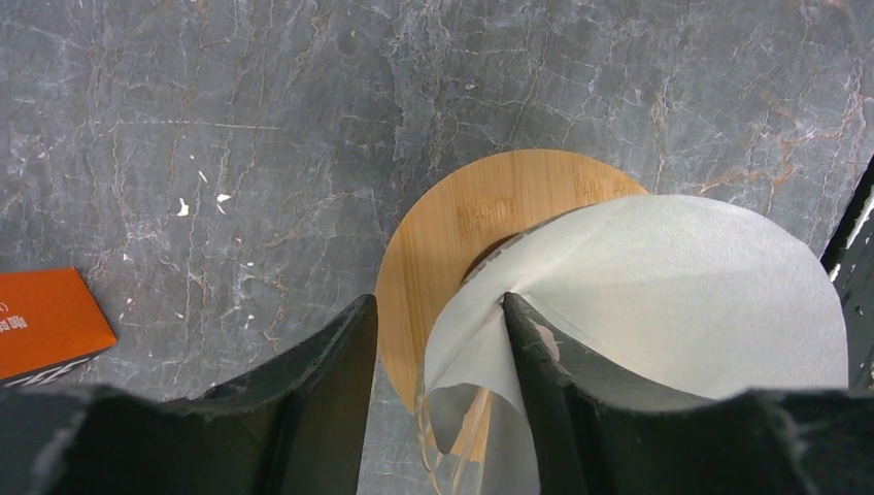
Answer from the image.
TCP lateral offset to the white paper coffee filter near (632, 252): Right by 60 millimeters
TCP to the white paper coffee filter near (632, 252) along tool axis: 6 millimeters
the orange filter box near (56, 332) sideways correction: Left by 198 millimeters
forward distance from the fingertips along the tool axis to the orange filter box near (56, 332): 32 millimeters
